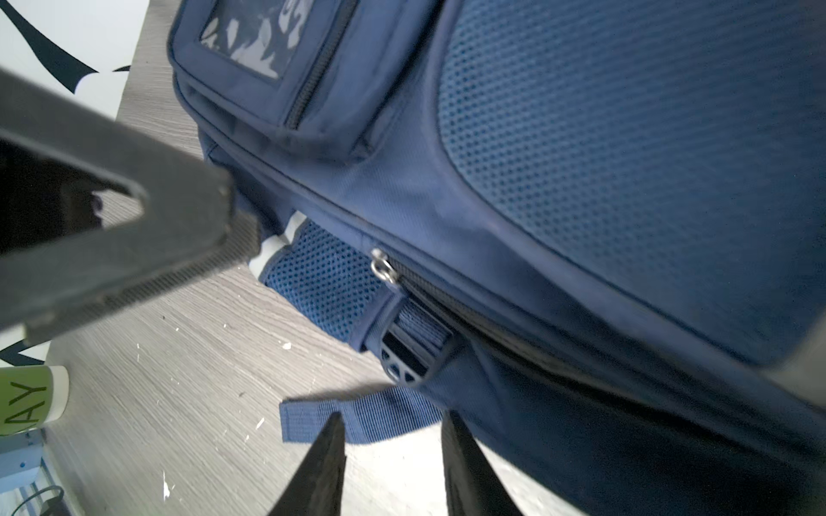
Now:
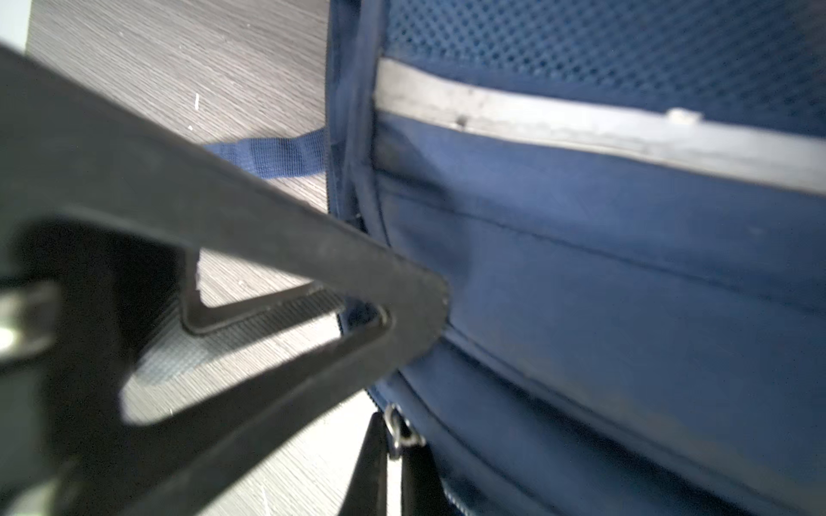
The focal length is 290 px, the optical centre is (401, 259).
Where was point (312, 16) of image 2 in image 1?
hidden
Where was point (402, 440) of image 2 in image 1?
moved
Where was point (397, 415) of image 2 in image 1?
moved
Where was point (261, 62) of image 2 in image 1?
hidden
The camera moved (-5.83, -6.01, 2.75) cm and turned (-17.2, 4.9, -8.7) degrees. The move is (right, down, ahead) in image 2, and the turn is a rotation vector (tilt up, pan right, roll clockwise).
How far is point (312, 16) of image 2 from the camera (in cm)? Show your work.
Match in image 1: hidden, so can't triangulate
Depth ≈ 17.3 cm
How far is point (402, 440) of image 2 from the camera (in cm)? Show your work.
Match in image 1: it moved, so can't triangulate
Depth ≈ 7.9 cm
